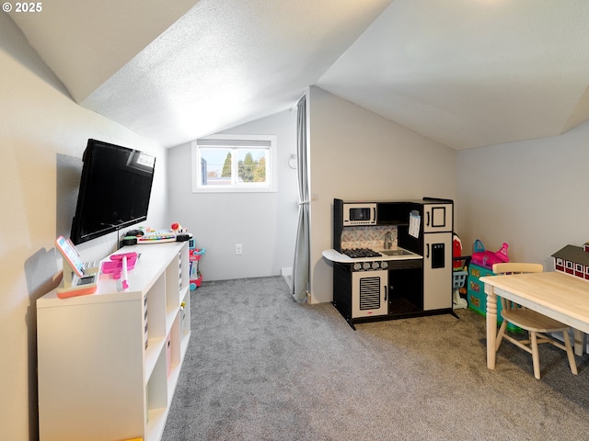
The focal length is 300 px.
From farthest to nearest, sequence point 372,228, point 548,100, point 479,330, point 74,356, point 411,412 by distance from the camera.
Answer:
point 372,228 > point 479,330 > point 548,100 > point 411,412 > point 74,356

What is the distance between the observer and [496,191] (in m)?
3.20

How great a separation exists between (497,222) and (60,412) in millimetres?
3756

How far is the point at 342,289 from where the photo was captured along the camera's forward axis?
3.19m

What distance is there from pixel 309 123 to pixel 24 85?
8.47ft

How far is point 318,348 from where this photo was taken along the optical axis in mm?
2547

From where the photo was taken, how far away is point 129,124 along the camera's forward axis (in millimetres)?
2232

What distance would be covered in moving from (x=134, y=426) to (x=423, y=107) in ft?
10.5

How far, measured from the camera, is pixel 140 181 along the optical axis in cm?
206

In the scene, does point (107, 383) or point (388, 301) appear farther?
point (388, 301)

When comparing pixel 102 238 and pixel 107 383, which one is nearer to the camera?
pixel 107 383

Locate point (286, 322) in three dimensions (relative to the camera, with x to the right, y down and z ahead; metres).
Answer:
(-0.08, 1.03, 3.05)

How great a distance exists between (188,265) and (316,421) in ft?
5.14

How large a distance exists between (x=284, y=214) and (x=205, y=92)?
2.55 meters

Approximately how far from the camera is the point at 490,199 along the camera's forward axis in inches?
129

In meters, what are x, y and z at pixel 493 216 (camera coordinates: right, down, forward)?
(2.14, -0.04, 3.25)

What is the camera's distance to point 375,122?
3520 millimetres

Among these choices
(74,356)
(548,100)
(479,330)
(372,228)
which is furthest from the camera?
(372,228)

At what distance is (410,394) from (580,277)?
1547mm

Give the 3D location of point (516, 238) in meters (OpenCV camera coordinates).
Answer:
(2.19, 0.18, 2.98)

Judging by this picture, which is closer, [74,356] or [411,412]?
[74,356]

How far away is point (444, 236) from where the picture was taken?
3.16 m

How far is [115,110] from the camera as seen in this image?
6.05ft
